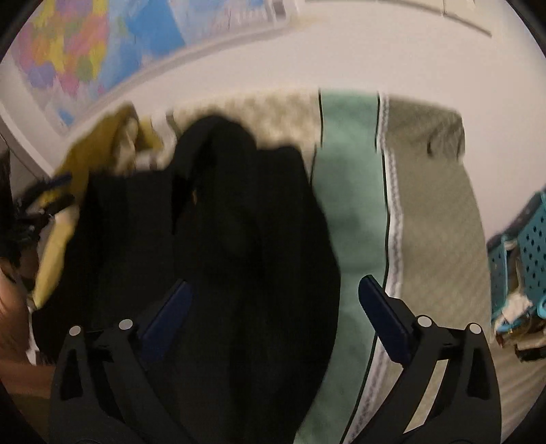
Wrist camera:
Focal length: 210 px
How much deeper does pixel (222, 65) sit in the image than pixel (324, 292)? Close to 2.4 in.
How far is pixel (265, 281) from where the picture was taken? Roughly 7.2 in.
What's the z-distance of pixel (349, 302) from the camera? That's 6.4 in.
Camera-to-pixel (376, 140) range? I'd say 10.1 in.
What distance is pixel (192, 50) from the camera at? Maybe 8.2 in.
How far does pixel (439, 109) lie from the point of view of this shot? Somewhere near 7.6 in.
